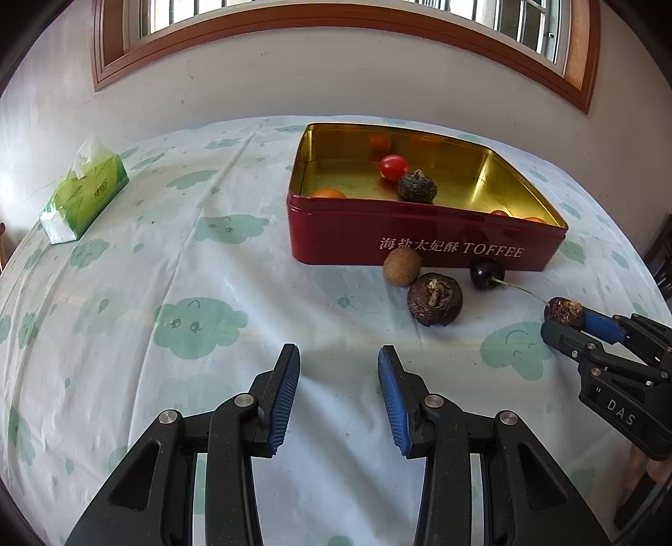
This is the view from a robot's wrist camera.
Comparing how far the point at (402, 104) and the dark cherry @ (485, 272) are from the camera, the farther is the point at (402, 104).
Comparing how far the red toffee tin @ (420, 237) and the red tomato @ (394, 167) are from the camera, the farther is the red tomato.
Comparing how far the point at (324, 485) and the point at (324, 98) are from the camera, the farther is the point at (324, 98).
